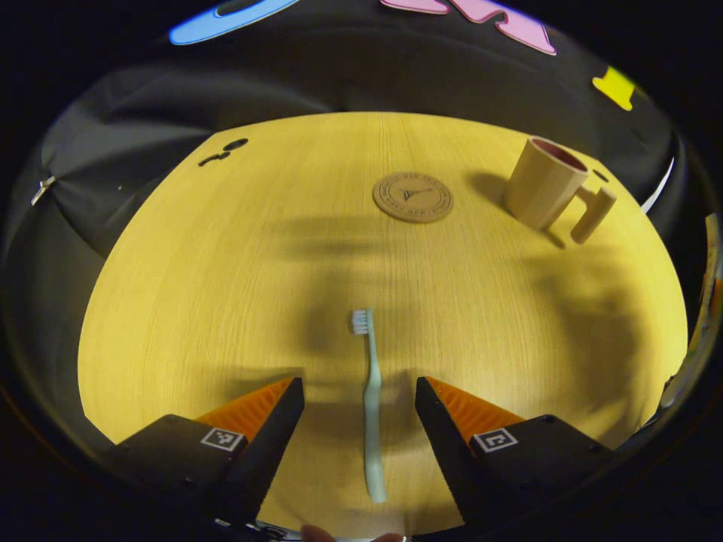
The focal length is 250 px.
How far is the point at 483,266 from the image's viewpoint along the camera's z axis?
0.676 feet

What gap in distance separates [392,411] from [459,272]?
0.142 meters

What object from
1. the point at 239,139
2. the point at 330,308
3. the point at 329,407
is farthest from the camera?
the point at 239,139

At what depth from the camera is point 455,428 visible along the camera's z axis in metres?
0.079

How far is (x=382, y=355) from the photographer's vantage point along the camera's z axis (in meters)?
0.167

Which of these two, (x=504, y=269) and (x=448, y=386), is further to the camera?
(x=504, y=269)

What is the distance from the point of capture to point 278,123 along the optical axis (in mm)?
431

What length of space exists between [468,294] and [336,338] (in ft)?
0.385

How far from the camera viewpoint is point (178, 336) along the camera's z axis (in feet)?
0.568

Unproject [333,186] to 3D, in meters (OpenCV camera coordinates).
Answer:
(-0.035, -0.120, 0.283)

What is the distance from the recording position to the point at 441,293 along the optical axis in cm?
19.3

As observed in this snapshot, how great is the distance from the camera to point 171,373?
0.151m

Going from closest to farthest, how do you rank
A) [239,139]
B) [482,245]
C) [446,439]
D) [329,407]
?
[446,439] < [329,407] < [482,245] < [239,139]

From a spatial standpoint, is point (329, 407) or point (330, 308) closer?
point (329, 407)

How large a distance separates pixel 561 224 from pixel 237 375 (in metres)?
0.409

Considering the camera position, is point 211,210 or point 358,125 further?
point 358,125

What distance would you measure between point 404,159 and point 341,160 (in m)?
0.092

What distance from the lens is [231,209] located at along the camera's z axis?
268 millimetres

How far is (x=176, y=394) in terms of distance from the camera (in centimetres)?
14.1

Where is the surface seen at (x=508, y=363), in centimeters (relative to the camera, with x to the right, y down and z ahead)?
(11.8, 8.3, 15.3)

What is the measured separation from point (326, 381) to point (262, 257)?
145mm

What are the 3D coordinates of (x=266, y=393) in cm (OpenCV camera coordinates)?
(-5.5, 8.0, 11.5)

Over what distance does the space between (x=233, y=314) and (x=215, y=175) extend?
0.952ft
